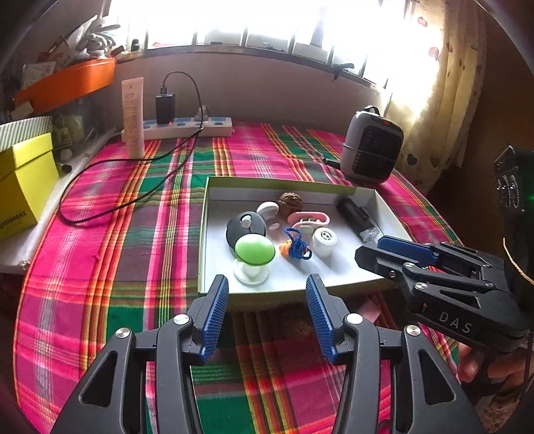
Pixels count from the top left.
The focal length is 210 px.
<question>would the bright green lid be more than 0.02 m across</question>
<answer>Yep</answer>
<question>How far from the power strip seen at (216,127) is the cream tube seen at (132,88)? Give it in m.</question>
<answer>0.202 m</answer>
<question>Which is more close to camera, the power strip or the cream tube?</question>
<answer>The cream tube</answer>
<question>Checking: how far is the green-edged white box seen at (229,196) from my camera right now? Give it in m.</question>
<answer>0.249 m</answer>
